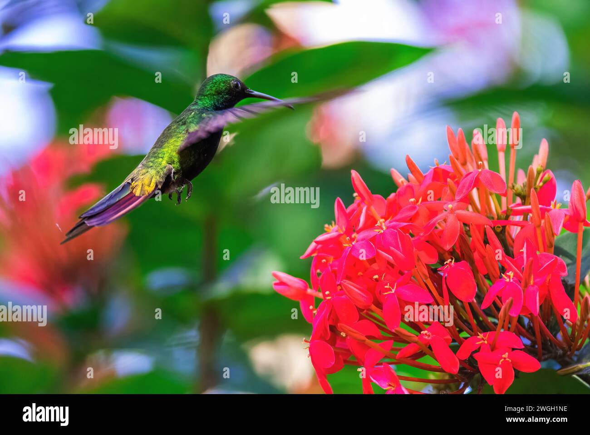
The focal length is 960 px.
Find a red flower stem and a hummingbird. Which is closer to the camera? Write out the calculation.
Red flower stem: pixel (578, 265), depth ~ 25.8 cm
Hummingbird: pixel (180, 150), depth ~ 32.4 cm
Comparison: 25.8 < 32.4
Answer: red flower stem
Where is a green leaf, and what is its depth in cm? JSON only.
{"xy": [331, 68], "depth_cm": 35.6}
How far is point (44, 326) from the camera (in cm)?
40.6
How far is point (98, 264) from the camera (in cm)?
42.5
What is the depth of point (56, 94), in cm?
37.6
